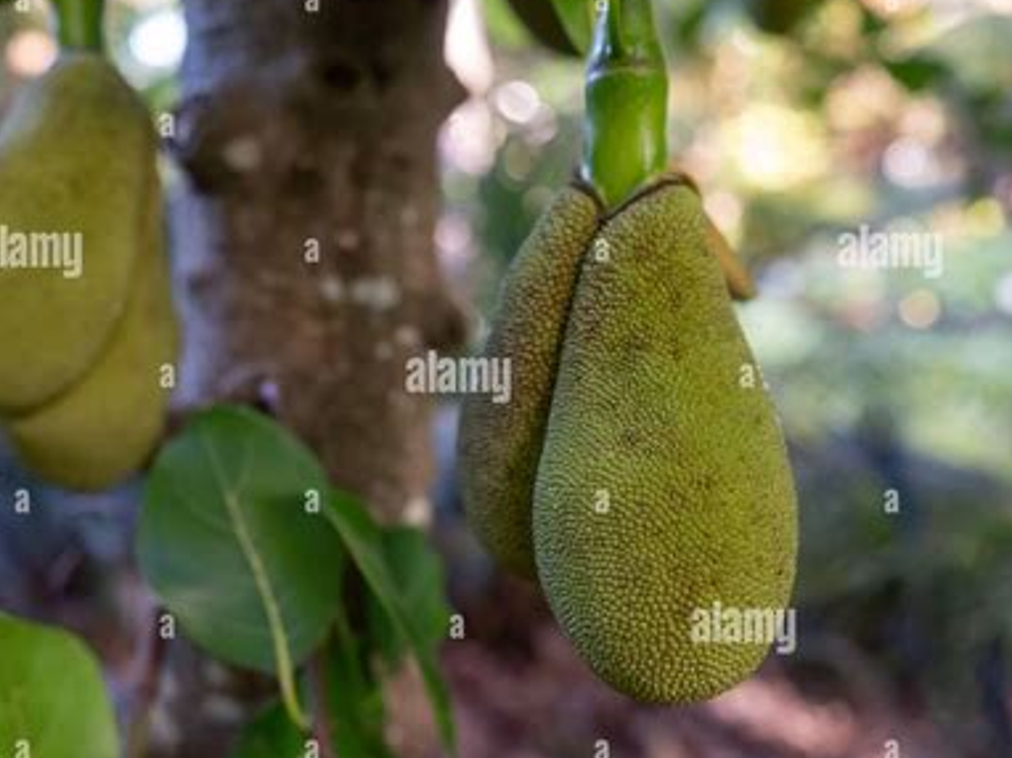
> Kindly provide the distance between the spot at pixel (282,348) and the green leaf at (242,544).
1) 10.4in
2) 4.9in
2
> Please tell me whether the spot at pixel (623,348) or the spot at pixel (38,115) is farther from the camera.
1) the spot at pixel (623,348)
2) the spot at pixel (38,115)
2
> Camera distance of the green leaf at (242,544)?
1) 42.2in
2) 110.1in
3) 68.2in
1
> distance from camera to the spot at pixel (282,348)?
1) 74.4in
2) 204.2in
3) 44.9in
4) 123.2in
3
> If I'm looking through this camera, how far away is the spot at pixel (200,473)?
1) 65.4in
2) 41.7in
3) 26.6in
2
